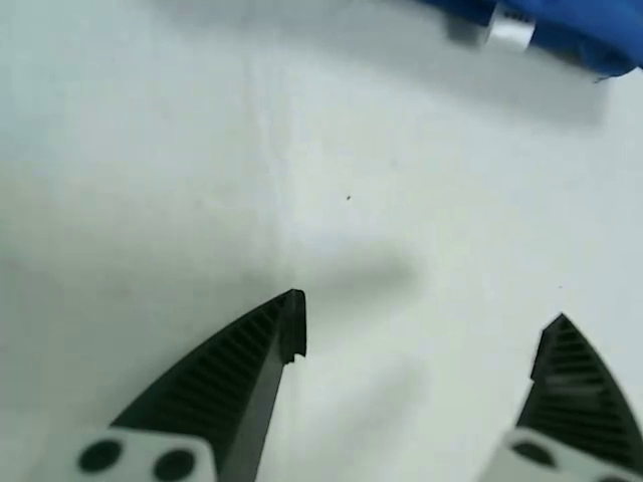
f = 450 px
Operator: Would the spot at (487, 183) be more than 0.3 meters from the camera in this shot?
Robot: no
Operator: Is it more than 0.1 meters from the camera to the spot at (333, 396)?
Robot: yes
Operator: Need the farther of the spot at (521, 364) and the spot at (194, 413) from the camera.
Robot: Measured from the camera, the farther of the spot at (521, 364) and the spot at (194, 413) is the spot at (521, 364).
